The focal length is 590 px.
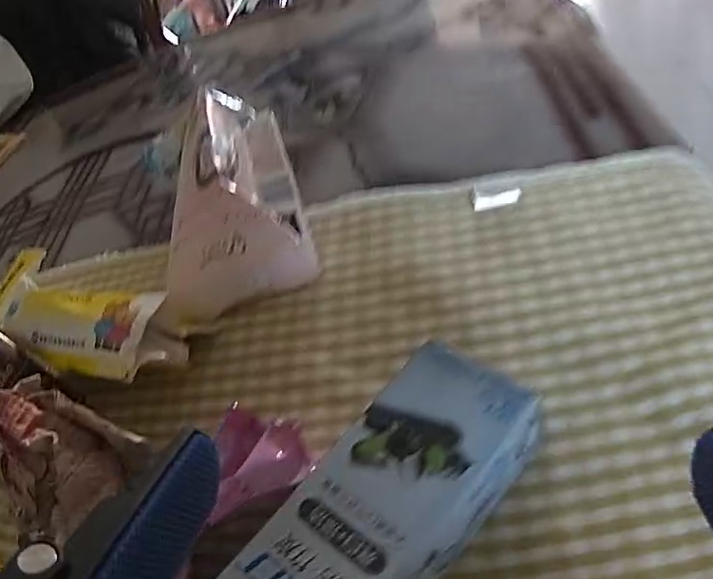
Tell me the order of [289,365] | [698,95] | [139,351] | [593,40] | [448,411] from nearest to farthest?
[448,411]
[139,351]
[289,365]
[593,40]
[698,95]

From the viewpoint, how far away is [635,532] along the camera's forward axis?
0.547 ft

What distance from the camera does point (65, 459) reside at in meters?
0.20

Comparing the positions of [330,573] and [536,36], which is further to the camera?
[536,36]

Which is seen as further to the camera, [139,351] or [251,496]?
[139,351]

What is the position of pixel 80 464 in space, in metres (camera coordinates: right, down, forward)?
(-0.111, 0.068, 0.206)

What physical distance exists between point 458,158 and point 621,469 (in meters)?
0.21

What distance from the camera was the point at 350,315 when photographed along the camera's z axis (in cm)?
27.4

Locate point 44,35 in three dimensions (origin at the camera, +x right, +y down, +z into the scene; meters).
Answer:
(-0.506, -0.381, 0.760)

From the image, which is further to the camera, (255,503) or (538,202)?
(538,202)

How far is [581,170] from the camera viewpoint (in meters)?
0.29

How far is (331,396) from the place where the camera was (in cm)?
24.7

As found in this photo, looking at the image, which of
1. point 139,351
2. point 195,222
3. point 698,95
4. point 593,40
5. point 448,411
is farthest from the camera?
point 698,95

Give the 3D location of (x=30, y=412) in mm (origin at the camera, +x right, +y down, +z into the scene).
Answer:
(-135, 50, 210)

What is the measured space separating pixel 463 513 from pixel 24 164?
2.056 ft

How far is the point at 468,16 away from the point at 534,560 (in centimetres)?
44.9

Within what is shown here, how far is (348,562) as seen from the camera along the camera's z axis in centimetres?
15.9

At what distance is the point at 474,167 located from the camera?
0.32 metres

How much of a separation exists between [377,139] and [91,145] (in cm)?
33.2

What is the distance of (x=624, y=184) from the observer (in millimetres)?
273

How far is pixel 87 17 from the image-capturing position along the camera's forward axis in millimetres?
794

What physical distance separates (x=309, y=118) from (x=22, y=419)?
29.6 centimetres

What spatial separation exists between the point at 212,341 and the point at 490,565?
0.18 meters
